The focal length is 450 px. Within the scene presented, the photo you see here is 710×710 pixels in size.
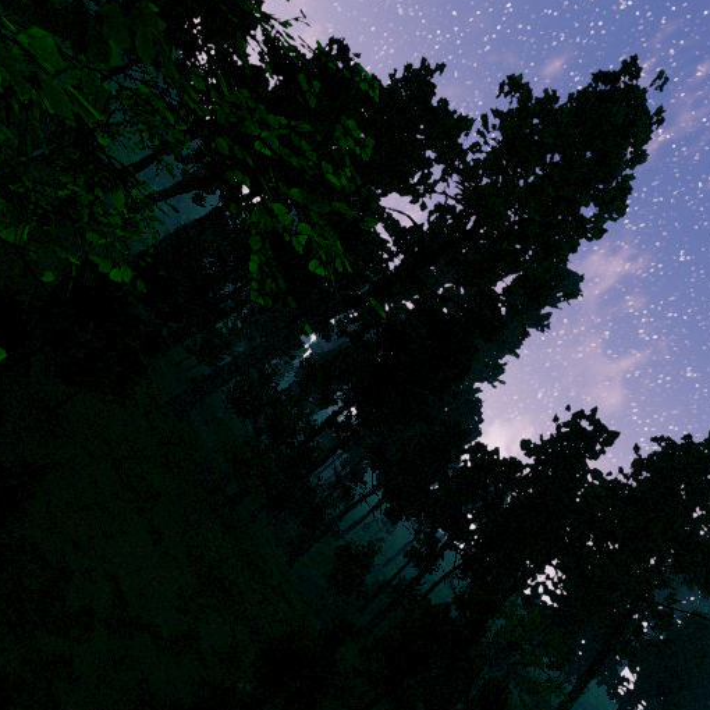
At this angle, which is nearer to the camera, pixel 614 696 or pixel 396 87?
pixel 396 87

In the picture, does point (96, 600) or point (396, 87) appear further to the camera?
point (396, 87)

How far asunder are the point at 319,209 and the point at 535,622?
51579mm

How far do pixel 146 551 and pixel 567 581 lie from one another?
163ft

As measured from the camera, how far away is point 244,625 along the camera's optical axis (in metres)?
24.3

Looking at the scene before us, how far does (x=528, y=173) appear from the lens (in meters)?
37.1

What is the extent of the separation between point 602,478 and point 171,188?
200ft

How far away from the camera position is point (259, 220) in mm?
5831

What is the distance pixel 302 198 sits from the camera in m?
8.24

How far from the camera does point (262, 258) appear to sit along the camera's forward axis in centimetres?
638

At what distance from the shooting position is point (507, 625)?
45.6 m

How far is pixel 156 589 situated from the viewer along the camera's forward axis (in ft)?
63.0

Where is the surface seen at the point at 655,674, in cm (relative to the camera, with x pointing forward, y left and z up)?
(6348, -4617, -4907)

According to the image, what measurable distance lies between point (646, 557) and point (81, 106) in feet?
188

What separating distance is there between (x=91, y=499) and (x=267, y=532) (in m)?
29.6

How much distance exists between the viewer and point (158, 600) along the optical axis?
1873 cm

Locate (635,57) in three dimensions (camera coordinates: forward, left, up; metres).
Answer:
(43.91, -28.04, 29.61)

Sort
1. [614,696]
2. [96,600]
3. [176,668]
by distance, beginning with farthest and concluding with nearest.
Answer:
1. [614,696]
2. [176,668]
3. [96,600]

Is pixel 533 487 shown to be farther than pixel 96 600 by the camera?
Yes

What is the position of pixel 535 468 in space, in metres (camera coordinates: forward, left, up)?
(50.51, -21.26, -13.31)

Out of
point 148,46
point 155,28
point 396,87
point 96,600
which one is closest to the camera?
point 155,28

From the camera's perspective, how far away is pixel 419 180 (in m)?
34.5

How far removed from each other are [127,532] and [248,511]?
23296 millimetres
